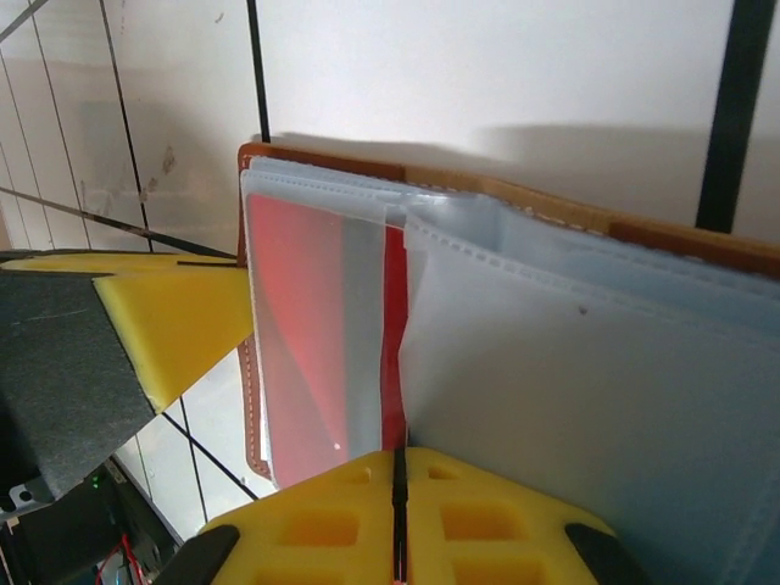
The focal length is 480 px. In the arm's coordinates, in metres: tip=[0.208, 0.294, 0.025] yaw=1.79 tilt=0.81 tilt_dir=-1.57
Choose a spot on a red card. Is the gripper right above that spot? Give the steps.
Red card: at (393, 317)
Spot straight below the gripper: (449, 443)
Gap right in the image ~ -0.003 m
Gap up in the image ~ 0.030 m
Image right, in the arm's axes = (cos(yaw), sin(yaw)) = (cos(1.79), sin(1.79)) = (-0.217, 0.976)
Image up, in the arm's axes = (-sin(yaw), cos(yaw)) = (-0.976, -0.217)
Move = gap right * image right + gap up * image up = -0.003 * (-0.217, 0.976) + 0.030 * (-0.976, -0.217) = (-0.029, -0.009) m
New position = tip + move = (0.208, 0.294) + (-0.029, -0.009) = (0.179, 0.285) m
Distance to move = sqrt((-0.029)**2 + (-0.009)**2) = 0.030 m
Lined up (within 0.02 m)? 0.030 >= 0.02, so no
